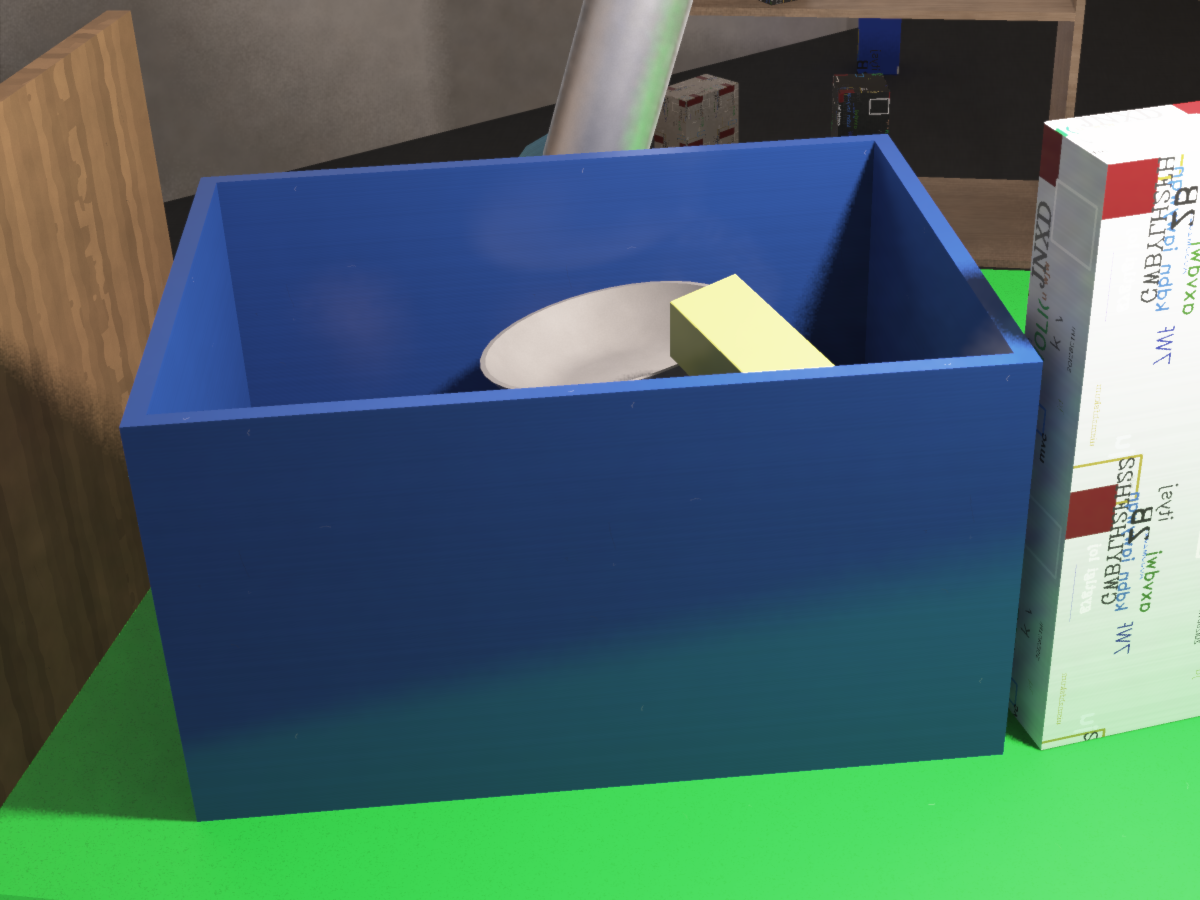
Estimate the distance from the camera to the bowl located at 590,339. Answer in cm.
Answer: Approx. 101 cm
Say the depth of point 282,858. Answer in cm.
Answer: Approx. 82 cm
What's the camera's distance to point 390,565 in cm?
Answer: Approx. 78 cm
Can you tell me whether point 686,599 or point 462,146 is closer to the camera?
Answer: Point 686,599
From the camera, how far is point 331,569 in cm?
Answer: Approx. 78 cm
